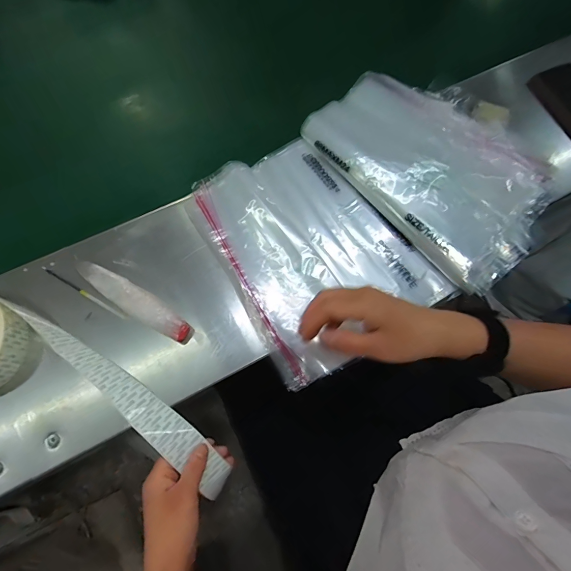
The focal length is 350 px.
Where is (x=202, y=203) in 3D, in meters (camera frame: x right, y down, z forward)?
(-0.109, -0.108, 0.464)

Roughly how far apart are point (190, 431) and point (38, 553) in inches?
28.41

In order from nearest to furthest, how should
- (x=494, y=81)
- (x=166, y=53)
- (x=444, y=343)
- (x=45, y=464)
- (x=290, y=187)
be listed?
1. (x=444, y=343)
2. (x=45, y=464)
3. (x=290, y=187)
4. (x=166, y=53)
5. (x=494, y=81)

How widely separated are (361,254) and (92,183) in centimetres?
65.2

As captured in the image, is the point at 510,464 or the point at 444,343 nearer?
the point at 510,464

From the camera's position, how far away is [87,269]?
0.44 m

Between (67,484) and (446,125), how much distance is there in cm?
118.8

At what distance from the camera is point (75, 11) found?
0.64 metres

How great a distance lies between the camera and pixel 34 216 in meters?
0.77

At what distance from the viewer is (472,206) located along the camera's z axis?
17.23 inches

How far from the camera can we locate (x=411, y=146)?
46.4cm

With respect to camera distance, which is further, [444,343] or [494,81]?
[494,81]

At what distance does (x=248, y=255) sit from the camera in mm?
442

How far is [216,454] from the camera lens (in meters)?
0.39

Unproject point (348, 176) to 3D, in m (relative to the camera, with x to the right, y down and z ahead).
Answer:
(0.083, -0.144, 0.466)

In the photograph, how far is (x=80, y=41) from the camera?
2.176 feet

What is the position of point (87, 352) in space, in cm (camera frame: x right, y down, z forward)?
(-22.3, 7.6, 39.9)

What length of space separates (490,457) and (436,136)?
0.40m

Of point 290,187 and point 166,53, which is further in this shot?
point 166,53

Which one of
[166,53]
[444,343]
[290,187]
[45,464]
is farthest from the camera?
[166,53]

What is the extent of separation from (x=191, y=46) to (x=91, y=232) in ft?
1.48

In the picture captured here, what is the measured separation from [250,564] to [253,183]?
977 millimetres

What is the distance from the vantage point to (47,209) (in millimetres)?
771
